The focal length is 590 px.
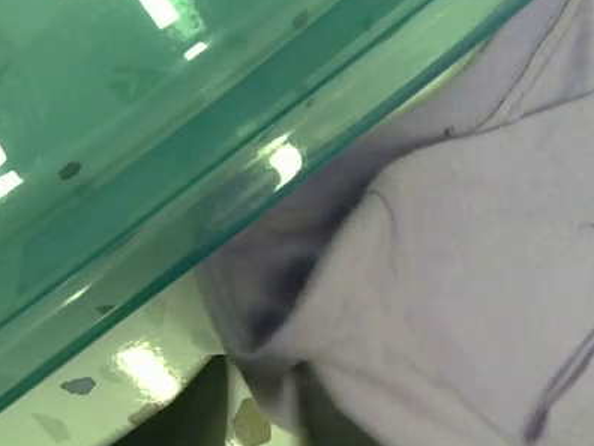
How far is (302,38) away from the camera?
0.20 meters

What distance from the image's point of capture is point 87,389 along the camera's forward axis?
0.649ft

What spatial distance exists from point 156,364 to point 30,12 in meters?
0.12

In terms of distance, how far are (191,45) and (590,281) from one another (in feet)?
0.59

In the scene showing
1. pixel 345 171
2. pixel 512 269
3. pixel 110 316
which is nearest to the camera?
pixel 110 316

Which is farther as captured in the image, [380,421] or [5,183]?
[380,421]

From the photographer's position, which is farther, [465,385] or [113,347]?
[465,385]

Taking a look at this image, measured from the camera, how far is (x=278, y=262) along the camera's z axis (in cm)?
20.0

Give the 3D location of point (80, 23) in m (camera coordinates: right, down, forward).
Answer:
(-0.066, -0.061, 0.183)

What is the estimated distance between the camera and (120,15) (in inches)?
7.32

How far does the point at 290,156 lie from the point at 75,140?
9.3cm

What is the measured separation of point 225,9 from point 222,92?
2.6cm

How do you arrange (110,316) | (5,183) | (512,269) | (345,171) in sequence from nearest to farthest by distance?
(110,316), (5,183), (345,171), (512,269)

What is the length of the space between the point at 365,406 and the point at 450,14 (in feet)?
0.46

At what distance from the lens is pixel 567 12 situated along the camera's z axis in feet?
0.71

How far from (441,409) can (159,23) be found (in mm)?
174

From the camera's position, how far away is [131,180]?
6.97 inches

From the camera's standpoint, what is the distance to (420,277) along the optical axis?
0.22m

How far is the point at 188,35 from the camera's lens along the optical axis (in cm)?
19.2

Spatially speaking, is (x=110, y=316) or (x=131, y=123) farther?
(x=131, y=123)

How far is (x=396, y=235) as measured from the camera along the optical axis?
210mm

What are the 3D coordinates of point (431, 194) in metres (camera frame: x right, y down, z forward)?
(0.048, -0.010, 0.211)

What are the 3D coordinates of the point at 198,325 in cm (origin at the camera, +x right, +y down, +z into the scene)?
(-3.5, 3.6, 20.5)
